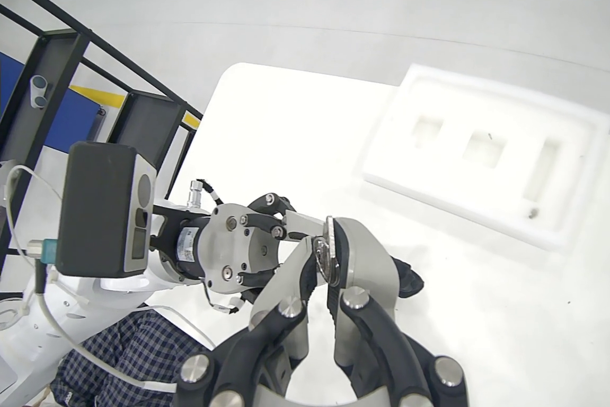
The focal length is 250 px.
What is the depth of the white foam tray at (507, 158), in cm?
37.9
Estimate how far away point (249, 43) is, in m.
1.394
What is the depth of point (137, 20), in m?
1.775
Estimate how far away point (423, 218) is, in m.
0.411
